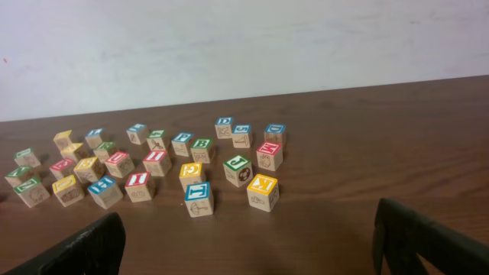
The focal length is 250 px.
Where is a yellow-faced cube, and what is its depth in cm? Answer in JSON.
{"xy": [66, 188], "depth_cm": 36.1}
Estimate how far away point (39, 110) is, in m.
0.705
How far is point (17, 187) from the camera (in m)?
0.378
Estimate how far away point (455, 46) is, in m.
0.515
